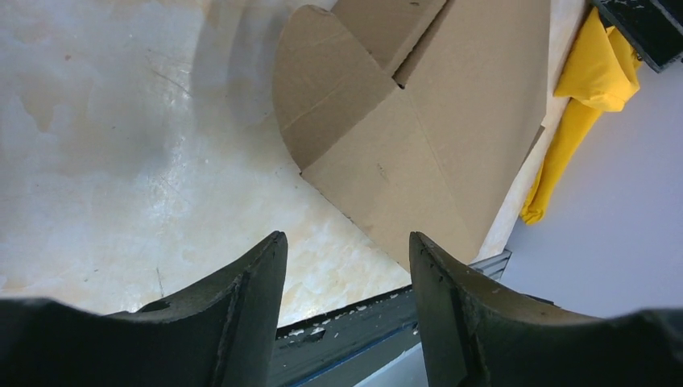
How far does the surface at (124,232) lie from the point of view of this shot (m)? 0.159 m.
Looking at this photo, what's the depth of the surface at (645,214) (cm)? 68.4 cm.
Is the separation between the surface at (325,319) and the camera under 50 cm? Yes.
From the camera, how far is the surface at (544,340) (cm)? 4.7 cm.
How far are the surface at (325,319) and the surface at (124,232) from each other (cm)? 20.6 cm.
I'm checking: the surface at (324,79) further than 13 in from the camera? No.
